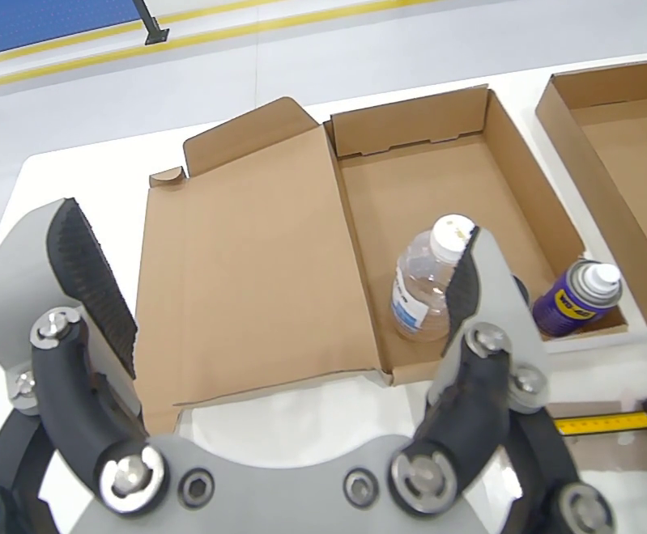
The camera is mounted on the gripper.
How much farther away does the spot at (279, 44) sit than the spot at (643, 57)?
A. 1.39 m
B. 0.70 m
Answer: A. 1.39 m
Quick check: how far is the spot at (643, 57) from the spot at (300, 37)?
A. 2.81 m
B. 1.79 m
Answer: B. 1.79 m
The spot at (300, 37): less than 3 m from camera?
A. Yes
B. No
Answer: A. Yes
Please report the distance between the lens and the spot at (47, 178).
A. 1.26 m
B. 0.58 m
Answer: B. 0.58 m
